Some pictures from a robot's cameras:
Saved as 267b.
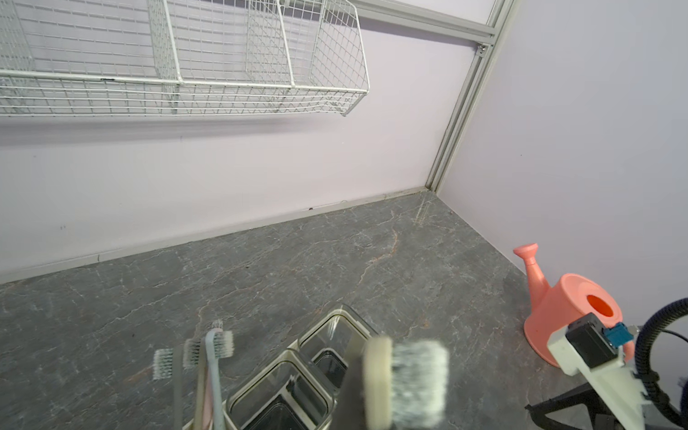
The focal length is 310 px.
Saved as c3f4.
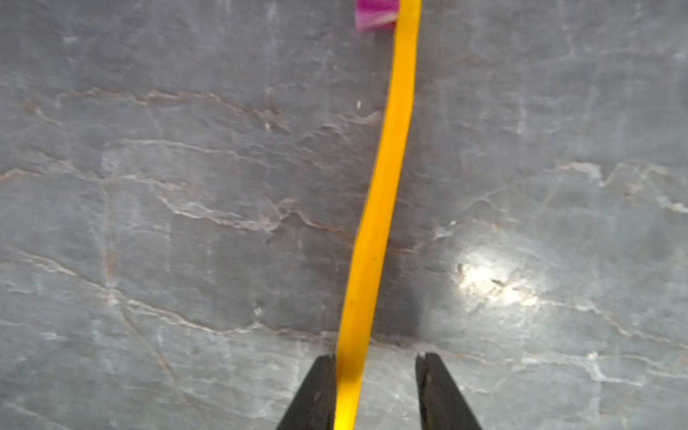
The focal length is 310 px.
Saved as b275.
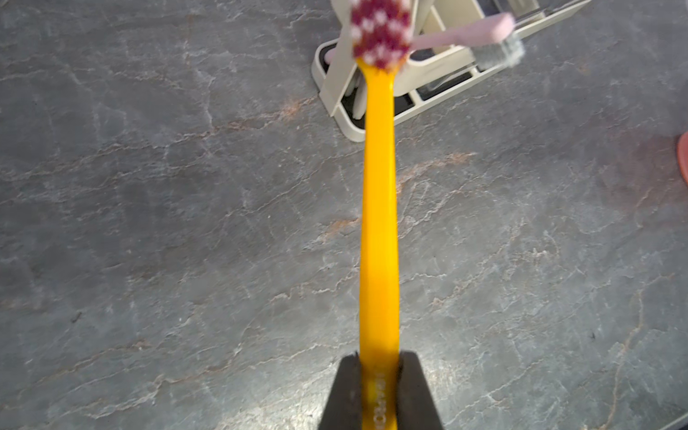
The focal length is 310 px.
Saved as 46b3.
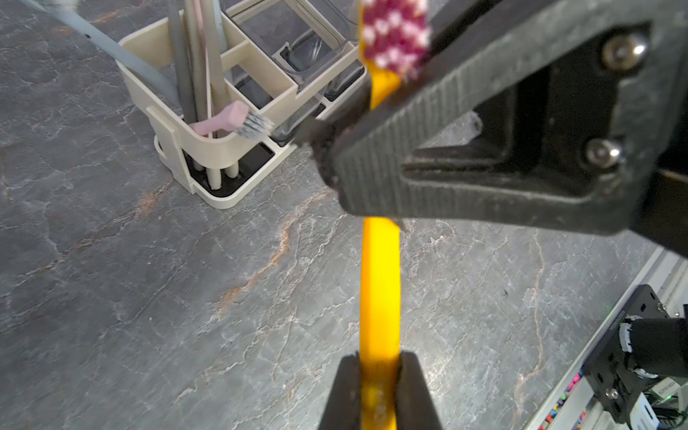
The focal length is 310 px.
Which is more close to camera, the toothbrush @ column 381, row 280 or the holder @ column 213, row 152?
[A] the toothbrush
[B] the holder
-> [A] the toothbrush
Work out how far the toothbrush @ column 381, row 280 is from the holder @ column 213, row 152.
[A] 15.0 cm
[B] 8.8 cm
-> [A] 15.0 cm
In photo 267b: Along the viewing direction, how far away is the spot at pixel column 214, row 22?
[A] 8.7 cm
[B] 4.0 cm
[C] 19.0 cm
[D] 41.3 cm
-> [D] 41.3 cm
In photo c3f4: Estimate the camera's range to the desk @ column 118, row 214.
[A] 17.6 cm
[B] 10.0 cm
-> [B] 10.0 cm
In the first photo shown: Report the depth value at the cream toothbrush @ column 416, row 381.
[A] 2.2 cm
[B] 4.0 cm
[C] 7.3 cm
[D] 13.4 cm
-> [C] 7.3 cm
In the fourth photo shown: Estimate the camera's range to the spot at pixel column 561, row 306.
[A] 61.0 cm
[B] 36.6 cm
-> [B] 36.6 cm
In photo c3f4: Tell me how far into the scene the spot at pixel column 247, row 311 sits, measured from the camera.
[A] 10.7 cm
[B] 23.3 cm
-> [A] 10.7 cm
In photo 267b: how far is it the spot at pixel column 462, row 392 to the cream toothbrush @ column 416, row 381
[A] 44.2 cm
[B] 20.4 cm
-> [A] 44.2 cm
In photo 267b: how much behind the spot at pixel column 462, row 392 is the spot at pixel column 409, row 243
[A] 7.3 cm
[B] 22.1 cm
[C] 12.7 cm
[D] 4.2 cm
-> [B] 22.1 cm
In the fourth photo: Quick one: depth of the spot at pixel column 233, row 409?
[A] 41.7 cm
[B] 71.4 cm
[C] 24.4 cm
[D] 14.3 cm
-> [C] 24.4 cm
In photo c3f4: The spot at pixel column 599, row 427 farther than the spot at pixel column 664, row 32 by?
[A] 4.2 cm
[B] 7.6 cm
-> [A] 4.2 cm
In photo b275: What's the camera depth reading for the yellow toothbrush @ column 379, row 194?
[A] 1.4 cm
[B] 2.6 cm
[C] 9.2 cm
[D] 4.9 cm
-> [C] 9.2 cm
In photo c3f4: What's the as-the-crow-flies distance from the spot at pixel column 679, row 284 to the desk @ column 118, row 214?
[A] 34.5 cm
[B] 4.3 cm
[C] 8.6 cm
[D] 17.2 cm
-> [D] 17.2 cm
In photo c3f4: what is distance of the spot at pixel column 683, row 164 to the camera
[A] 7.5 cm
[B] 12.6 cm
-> [A] 7.5 cm
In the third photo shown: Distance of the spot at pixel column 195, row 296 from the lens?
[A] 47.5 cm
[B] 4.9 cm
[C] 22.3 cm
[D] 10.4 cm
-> [C] 22.3 cm
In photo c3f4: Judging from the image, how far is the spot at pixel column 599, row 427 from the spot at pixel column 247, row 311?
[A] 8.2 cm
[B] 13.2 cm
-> [B] 13.2 cm
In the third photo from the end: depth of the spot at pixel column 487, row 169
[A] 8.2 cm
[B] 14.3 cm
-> [A] 8.2 cm
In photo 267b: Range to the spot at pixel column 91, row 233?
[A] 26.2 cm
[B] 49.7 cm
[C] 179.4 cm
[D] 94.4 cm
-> [B] 49.7 cm
